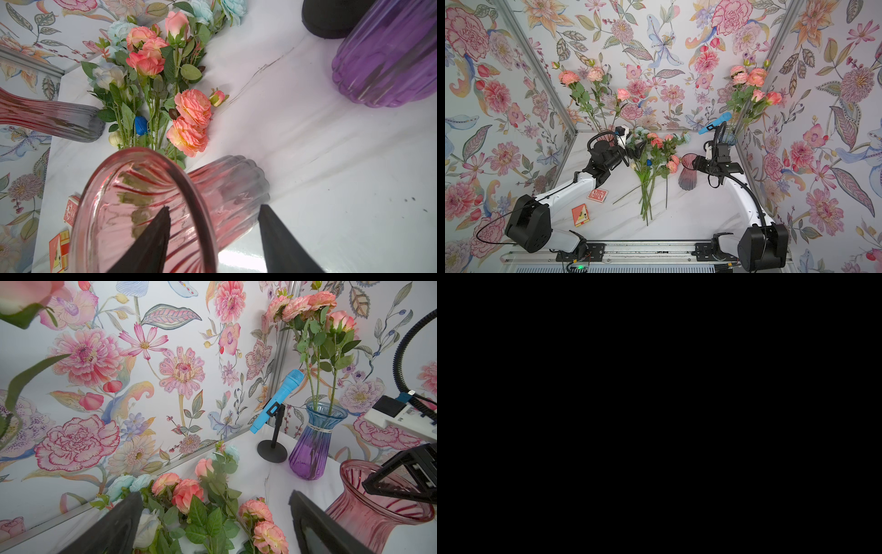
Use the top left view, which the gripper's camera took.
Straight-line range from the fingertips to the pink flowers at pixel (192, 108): 19.0 cm.
